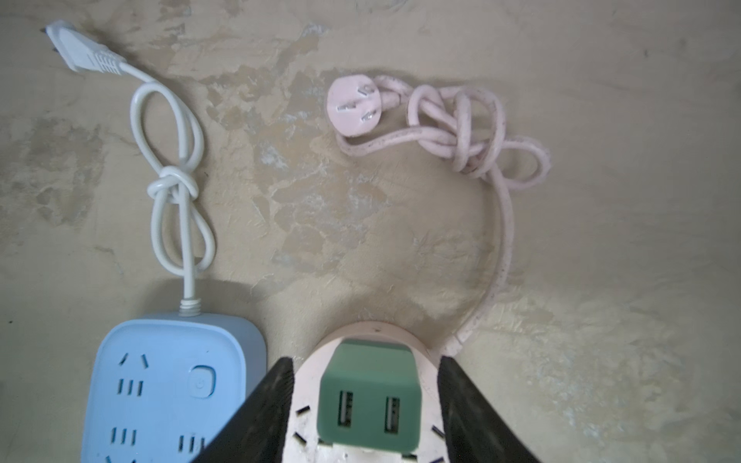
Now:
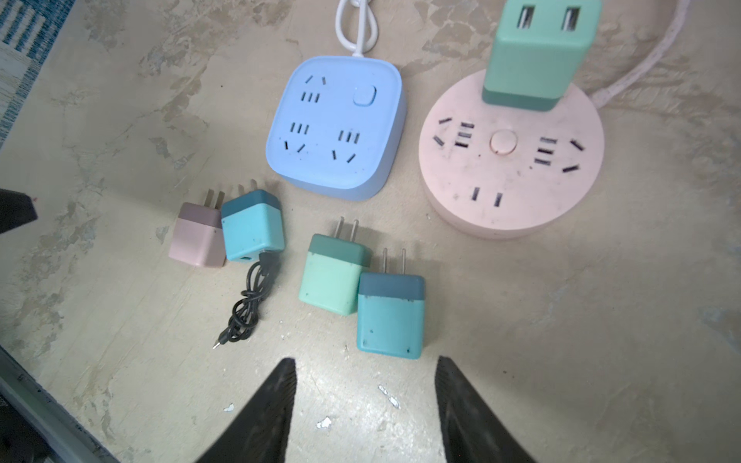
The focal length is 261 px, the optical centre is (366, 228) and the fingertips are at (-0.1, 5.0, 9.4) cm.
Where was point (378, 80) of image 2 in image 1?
[214, 358]
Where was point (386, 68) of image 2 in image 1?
[222, 339]
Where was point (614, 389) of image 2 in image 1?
out of view
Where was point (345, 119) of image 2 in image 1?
[182, 420]
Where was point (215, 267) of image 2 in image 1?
out of view
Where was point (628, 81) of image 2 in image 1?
[475, 326]
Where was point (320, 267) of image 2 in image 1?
out of view
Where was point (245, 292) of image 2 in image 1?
out of view
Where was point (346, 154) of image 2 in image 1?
out of view
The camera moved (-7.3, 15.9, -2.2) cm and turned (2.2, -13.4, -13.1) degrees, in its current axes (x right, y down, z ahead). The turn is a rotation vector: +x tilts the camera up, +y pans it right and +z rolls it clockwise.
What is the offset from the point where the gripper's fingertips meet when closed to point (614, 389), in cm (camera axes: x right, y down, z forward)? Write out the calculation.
Same point in image 1: out of view, so can't triangulate
Depth by eye ~ 14.3 cm
Right of the camera ~ 13.7 cm
Down from the camera ~ 8.3 cm
From the fingertips = (right, down, depth) - fingertips = (13.7, 8.3, 14.3) - (-0.1, 5.0, 9.4) = (13.8, 3.3, 4.9) cm
Between the fingers? no
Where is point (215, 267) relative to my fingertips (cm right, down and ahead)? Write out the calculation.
Same point in image 1: out of view, so can't triangulate
Depth by eye ~ 22.1 cm
Right of the camera ~ -12.7 cm
Down from the camera ~ 3.1 cm
From the fingertips = (right, down, depth) - fingertips = (-12.7, 3.1, 22.1) - (-0.1, 5.0, 9.4) = (-12.6, -1.9, 12.7) cm
Between the fingers? no
